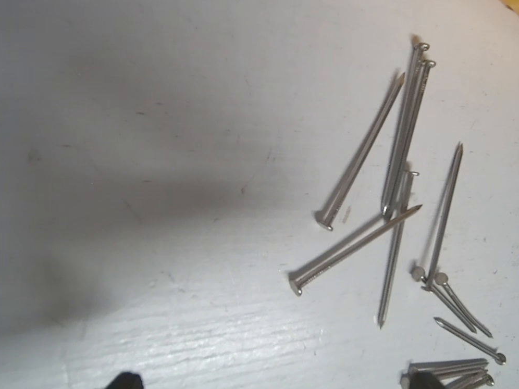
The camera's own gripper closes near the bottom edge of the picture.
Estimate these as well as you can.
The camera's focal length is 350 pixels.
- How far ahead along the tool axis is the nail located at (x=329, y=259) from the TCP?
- Around 6.3 centimeters to go.
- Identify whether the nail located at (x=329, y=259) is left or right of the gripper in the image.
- right
